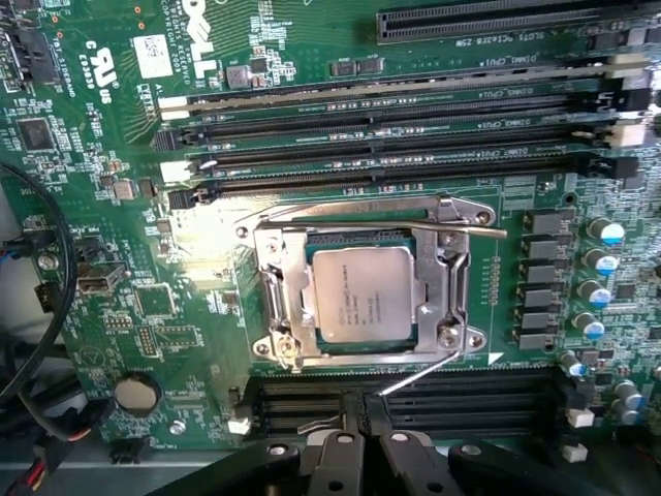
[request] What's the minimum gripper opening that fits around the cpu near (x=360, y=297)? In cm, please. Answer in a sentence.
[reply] I'd put it at 4.0 cm.
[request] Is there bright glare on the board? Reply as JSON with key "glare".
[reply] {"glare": true}
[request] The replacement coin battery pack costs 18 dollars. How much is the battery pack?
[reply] The battery pack costs 18 dollars.
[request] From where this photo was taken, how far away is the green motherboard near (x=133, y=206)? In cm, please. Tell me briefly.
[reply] Close to 16.5 cm.
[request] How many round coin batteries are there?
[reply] Just one
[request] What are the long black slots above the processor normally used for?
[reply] Holding memory modules
